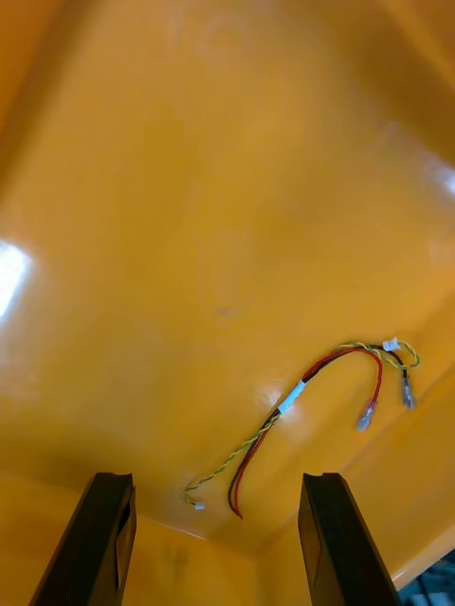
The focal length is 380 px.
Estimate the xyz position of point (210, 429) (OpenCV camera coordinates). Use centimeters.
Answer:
(-0.5, 7.7, 22.7)

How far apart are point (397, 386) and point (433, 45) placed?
6.97 inches

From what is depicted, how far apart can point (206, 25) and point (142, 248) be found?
9.3 cm

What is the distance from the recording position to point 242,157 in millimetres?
164

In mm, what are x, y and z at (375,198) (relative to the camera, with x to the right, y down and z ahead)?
(75, -50, 178)

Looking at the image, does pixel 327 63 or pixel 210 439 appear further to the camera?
pixel 210 439

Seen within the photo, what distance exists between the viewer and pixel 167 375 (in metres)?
0.207

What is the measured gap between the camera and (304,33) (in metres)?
0.147

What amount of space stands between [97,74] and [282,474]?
24.8 cm

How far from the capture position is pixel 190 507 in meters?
0.254

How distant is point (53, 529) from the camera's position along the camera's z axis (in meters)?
0.216

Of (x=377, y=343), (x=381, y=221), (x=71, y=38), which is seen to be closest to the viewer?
(x=71, y=38)

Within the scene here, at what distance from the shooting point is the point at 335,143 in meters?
0.166

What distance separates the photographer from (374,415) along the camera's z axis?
237 mm

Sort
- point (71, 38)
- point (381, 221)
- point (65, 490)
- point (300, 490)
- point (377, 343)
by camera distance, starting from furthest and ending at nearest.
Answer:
point (300, 490), point (65, 490), point (377, 343), point (381, 221), point (71, 38)

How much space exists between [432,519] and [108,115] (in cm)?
25.8

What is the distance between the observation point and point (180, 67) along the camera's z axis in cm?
14.7

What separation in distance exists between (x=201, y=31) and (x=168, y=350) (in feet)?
0.473

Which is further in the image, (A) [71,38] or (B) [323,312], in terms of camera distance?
(B) [323,312]

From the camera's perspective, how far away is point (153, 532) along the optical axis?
25.2 cm

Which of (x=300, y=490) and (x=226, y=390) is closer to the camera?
(x=226, y=390)

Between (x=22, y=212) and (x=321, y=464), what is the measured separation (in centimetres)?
23.2

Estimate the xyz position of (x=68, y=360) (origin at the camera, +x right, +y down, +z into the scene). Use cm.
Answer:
(-7.9, 3.0, 19.6)
